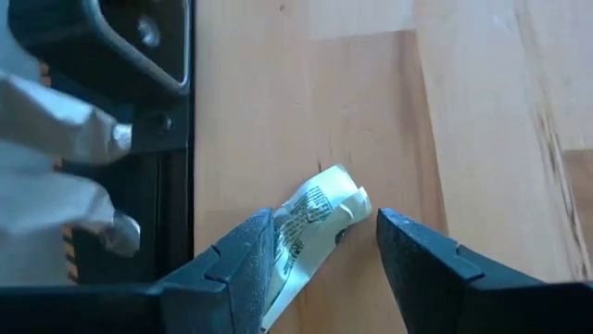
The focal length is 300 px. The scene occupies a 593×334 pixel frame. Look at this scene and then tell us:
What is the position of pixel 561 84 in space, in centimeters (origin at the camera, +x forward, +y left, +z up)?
(9.7, -8.5, 2.7)

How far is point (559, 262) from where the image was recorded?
0.296 feet

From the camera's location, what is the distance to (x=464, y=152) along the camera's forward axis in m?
0.10

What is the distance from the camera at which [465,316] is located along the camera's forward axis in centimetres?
5.9

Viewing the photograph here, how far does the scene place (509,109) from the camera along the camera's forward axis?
98 mm

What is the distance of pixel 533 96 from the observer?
0.10 meters

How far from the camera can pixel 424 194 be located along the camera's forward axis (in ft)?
0.31

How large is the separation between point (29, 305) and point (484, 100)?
0.12 meters

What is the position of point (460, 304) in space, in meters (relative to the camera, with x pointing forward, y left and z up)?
(0.060, -0.033, -0.028)

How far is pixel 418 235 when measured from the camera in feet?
0.27

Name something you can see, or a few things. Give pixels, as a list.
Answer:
- curled sachet (319, 218)

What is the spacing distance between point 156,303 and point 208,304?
0.02 metres

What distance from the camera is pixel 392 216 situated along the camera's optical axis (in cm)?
9.4
